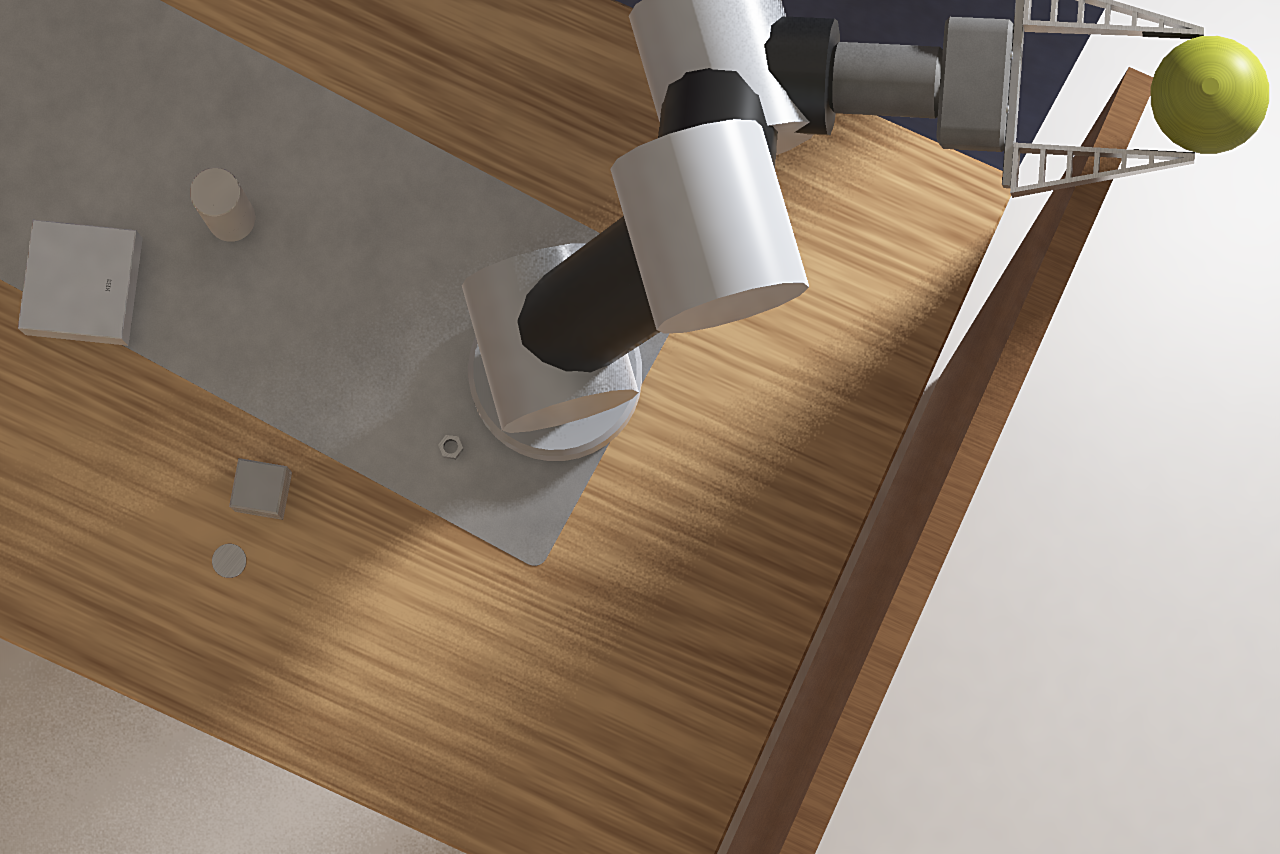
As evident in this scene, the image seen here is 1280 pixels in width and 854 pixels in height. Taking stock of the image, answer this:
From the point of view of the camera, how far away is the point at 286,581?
216.7 centimetres

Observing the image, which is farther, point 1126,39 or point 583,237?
point 1126,39

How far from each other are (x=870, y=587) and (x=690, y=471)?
0.224 metres

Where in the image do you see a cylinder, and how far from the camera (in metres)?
[222, 204], 2.118 metres

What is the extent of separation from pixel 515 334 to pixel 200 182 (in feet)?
0.945

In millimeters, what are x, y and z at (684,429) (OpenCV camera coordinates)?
(33, 2, 2184)

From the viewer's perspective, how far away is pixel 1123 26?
1842 mm

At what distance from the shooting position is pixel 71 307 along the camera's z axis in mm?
2165

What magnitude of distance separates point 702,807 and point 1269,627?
1089 millimetres

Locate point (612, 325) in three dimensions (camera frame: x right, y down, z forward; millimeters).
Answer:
(-18, -65, 1897)

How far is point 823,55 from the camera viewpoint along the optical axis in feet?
6.062

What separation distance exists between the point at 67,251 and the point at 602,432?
41.5 cm

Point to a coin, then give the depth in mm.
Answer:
(229, 560), 2167 mm

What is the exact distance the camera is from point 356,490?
7.141 ft

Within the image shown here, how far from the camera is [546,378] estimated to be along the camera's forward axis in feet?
6.496

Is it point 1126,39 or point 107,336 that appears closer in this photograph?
point 107,336

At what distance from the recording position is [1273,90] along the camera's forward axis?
3132 millimetres

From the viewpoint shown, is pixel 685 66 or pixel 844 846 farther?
pixel 844 846

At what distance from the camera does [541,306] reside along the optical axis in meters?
1.954
